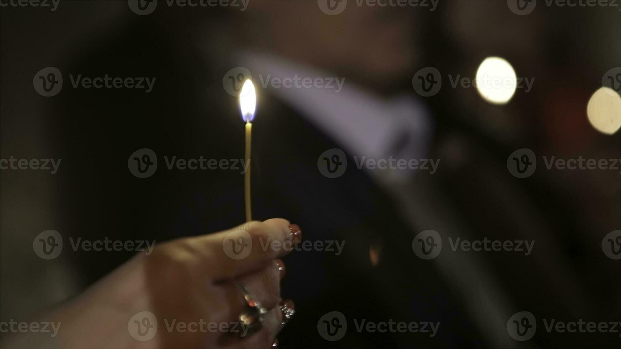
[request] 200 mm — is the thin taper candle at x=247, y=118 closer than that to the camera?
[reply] no
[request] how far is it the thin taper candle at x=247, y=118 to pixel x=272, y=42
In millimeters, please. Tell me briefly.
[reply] The thin taper candle at x=247, y=118 and pixel x=272, y=42 sit about 160 mm from each other.
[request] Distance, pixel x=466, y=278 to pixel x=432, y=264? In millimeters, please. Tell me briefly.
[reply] The estimated distance from pixel x=432, y=264 to pixel x=466, y=278 is 31 mm.
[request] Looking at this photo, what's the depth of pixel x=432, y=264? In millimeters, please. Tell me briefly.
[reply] The depth of pixel x=432, y=264 is 459 mm.
